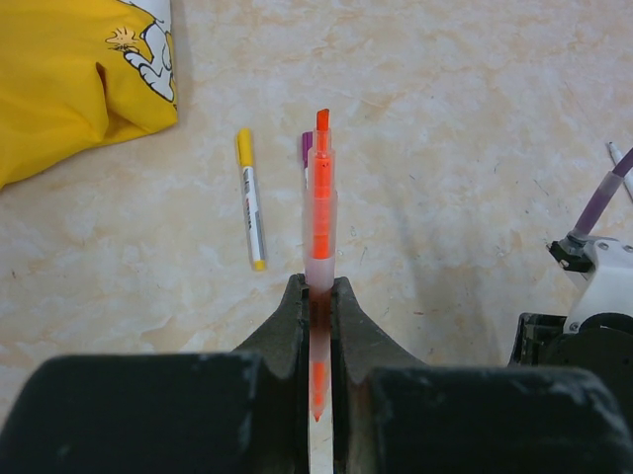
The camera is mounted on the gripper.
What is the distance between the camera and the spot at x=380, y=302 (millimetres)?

Approximately 356 mm

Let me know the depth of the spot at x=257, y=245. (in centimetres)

Approximately 34.3 cm

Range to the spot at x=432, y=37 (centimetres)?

Approximately 47.3 cm

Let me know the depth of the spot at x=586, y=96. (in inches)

Approximately 19.1 in

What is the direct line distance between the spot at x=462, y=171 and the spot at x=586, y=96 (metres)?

Approximately 0.224 m

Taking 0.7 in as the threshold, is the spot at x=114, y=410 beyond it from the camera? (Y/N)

Y

